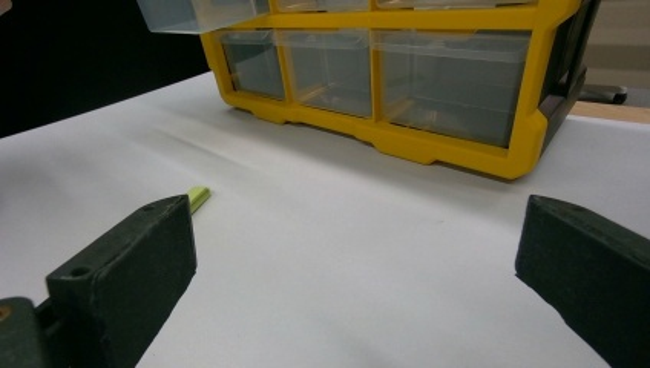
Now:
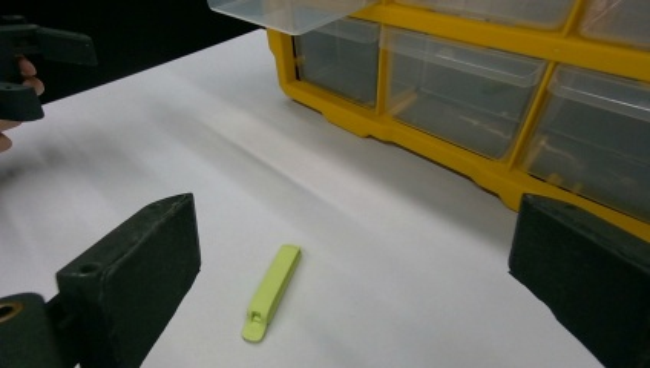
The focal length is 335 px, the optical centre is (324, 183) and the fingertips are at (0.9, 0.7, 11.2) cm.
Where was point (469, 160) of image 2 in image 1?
[349, 121]
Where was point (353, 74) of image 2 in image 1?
[268, 75]
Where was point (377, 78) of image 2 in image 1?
[281, 73]
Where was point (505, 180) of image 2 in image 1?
[373, 129]
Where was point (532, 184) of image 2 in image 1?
[392, 128]
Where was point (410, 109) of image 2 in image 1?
[315, 97]
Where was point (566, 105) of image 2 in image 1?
[391, 59]
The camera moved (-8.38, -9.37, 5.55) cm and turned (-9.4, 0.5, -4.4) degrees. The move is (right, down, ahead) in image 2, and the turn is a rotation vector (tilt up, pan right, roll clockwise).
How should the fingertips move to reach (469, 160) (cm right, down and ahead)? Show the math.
Same point in image 1: (349, 121)
Lens distortion: small
Without the rotation = (349, 121) rotated by (9.4, -0.5, 4.4) degrees = (354, 64)
Disparity in x = 354 - 469 = -115 px
Pixels from centre = 354 - 324 = 30 px
Depth = (focal length * move right - pixels from centre * move ahead) / disparity = (335 * (-8.38) - 30 * 5.55) / (-115) = (-2807.3 - 166.5) / (-115) = -2973.8 / (-115) = 25.9 cm
Right of the camera = (x - centre x) * depth / focal length = (469 - 324) * 25.9 / 335 = 11.2 cm
Down from the camera = (y - centre y) * depth / focal length = (160 - 183) * 25.9 / 335 = -1.8 cm
Offset = (right, down, depth) - fingertips = (11.2, -1.8, 25.9) - (0.9, 0.7, 11.2) = (10.3, -2.5, 14.7) cm
Would closing now pinch that exact spot? no
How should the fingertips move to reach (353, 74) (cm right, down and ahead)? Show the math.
Same point in image 1: (268, 75)
Lens distortion: small
Without the rotation = (268, 75) rotated by (9.4, -0.5, 4.4) degrees = (272, 6)
Disparity in x = 272 - 353 = -81 px
Pixels from centre = 272 - 324 = -52 px
Depth = (focal length * move right - pixels from centre * move ahead) / disparity = (335 * (-8.38) - (-52) * 5.55) / (-81) = (-2807.3 - (-288.6)) / (-81) = -2518.7 / (-81) = 31.1 cm
Right of the camera = (x - centre x) * depth / focal length = (353 - 324) * 31.1 / 335 = 2.7 cm
Down from the camera = (y - centre y) * depth / focal length = (74 - 183) * 31.1 / 335 = -10.1 cm
Offset = (right, down, depth) - fingertips = (2.7, -10.1, 31.1) - (0.9, 0.7, 11.2) = (1.8, -10.8, 19.9) cm
Would closing now pinch that exact spot? no
